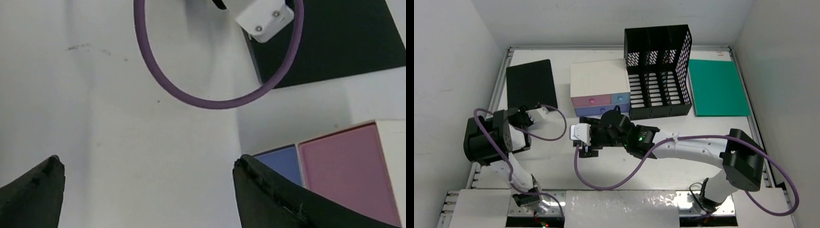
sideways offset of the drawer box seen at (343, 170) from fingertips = right: 14.7 cm
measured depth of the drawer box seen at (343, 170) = 27.5 cm
